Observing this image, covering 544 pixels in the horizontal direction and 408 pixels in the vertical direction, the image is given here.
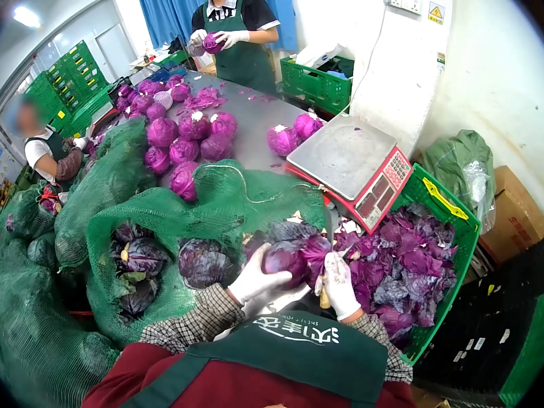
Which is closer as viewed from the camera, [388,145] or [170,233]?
[170,233]

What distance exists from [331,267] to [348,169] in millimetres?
273

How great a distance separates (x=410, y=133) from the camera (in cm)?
95.4

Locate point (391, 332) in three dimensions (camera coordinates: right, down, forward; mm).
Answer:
(371, 396, 473)

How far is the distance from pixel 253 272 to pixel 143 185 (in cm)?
51.6

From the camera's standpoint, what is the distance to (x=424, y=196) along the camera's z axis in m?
0.73

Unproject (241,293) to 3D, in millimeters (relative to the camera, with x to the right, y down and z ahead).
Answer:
(-58, 171, 369)

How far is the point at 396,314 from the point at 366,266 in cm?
19.8

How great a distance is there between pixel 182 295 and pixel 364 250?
513 mm

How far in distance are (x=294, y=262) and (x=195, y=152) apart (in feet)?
1.79

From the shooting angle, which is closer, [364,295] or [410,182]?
[364,295]

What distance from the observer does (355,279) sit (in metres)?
0.52

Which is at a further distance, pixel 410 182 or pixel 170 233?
pixel 410 182

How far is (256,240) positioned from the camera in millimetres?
514

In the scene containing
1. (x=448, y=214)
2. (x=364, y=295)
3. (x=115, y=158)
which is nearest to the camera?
(x=364, y=295)

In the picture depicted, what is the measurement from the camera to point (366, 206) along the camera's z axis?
505 mm

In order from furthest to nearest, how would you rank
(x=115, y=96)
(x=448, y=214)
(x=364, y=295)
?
1. (x=115, y=96)
2. (x=448, y=214)
3. (x=364, y=295)

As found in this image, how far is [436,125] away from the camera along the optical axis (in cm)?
103.1

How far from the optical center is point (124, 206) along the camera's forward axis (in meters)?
0.36

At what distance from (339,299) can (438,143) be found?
3.680 feet

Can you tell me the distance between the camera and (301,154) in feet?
1.87

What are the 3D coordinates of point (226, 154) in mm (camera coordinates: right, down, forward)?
(-155, -169, 680)

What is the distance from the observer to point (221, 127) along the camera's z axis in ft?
2.34
